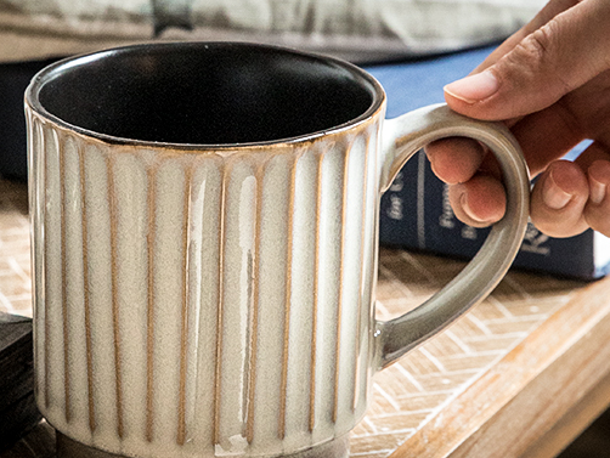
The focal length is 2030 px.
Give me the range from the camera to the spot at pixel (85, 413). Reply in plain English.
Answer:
As far as I can tell, the spot at pixel (85, 413) is 48.4 cm from the camera.
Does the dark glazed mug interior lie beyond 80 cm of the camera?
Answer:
Nope
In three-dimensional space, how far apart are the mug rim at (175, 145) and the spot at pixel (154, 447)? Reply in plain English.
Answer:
Measured in 3D, the distance from the mug rim at (175, 145) to the spot at pixel (154, 447) is 7.5 cm.
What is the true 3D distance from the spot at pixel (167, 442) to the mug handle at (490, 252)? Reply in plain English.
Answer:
A string stretched from the spot at pixel (167, 442) to the mug handle at (490, 252) would measure 9.4 cm.
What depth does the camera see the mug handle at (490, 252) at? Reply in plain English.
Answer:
Measured from the camera, the mug handle at (490, 252) is 49.9 cm away.
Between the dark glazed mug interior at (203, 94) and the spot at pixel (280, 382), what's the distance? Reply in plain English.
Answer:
Going straight from the dark glazed mug interior at (203, 94) to the spot at pixel (280, 382) covers 8.5 cm.
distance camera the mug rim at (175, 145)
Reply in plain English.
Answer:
The camera's distance to the mug rim at (175, 145) comes out to 45.0 cm.
